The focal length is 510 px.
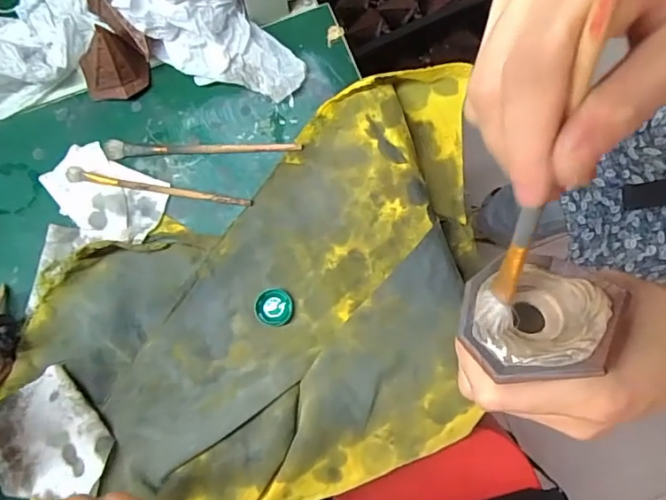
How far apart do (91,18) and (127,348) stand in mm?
314

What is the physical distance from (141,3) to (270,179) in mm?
181

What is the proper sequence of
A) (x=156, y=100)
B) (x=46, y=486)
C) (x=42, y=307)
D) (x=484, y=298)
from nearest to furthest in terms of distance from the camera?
(x=484, y=298) < (x=46, y=486) < (x=42, y=307) < (x=156, y=100)

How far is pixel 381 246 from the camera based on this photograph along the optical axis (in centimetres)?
46.2

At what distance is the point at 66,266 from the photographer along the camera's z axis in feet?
1.423

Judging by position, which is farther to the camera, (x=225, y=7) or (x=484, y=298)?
(x=225, y=7)

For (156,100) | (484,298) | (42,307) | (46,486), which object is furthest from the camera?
(156,100)

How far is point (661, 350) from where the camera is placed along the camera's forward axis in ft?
0.695

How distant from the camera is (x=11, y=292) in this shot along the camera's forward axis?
452 mm

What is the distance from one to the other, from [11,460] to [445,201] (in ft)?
1.490

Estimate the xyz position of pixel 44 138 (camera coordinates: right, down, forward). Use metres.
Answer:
(-0.271, -0.104, 0.478)

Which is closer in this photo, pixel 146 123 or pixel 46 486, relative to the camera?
pixel 46 486

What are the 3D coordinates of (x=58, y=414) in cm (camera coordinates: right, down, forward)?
(-22.3, 13.3, 41.3)

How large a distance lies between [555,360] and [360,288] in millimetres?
264

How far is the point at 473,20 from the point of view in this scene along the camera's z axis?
102.6 centimetres

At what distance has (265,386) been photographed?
41.7 cm

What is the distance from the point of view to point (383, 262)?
459 millimetres

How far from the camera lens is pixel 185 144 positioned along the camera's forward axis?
473mm

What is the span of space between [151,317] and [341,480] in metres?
0.213

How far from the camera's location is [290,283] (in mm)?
455

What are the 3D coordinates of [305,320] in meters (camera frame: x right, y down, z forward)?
(-0.024, 0.062, 0.449)

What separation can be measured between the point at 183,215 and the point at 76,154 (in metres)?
0.115
